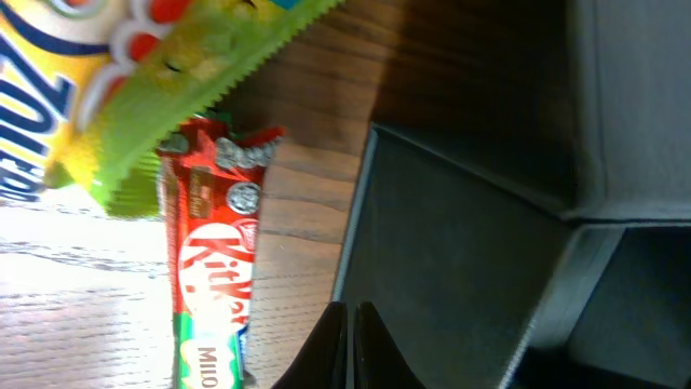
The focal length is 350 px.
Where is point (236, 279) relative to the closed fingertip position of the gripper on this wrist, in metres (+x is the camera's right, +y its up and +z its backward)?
(-0.033, 0.008, -0.013)

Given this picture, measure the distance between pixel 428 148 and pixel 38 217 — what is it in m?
0.12

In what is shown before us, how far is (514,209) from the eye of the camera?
0.07m

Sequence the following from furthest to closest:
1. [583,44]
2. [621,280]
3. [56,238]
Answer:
1. [621,280]
2. [56,238]
3. [583,44]

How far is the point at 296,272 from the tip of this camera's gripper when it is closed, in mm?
52

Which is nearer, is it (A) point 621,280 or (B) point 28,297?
(B) point 28,297

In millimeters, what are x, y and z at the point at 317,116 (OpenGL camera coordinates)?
(-10, 27, -119)

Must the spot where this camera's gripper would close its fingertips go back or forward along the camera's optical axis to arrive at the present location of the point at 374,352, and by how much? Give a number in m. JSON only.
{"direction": "back", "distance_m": 0.030}

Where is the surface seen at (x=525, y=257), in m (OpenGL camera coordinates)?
(0.037, -0.013, -0.073)

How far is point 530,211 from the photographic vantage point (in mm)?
72

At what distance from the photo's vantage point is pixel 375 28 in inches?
4.51

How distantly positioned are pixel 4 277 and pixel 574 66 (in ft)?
0.51

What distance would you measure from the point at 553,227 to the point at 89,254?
0.422ft

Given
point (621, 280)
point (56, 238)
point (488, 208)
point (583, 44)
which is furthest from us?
point (621, 280)

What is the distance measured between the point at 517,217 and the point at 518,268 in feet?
0.04

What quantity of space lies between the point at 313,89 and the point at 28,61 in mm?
70

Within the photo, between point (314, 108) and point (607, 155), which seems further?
point (314, 108)

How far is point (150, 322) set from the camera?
0.13m

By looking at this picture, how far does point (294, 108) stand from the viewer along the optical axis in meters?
0.12

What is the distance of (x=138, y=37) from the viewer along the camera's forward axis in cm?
7.0

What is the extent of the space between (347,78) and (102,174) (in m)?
0.08

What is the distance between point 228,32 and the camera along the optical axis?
0.09 meters

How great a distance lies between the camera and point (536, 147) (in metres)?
0.17

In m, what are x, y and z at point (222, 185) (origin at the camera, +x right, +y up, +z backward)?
(-0.034, 0.003, -0.096)

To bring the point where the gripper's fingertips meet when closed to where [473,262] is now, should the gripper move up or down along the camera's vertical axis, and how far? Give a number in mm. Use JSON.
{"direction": "up", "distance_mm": 17}

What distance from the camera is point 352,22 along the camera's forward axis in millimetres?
111

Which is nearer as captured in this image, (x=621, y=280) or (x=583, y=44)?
(x=583, y=44)
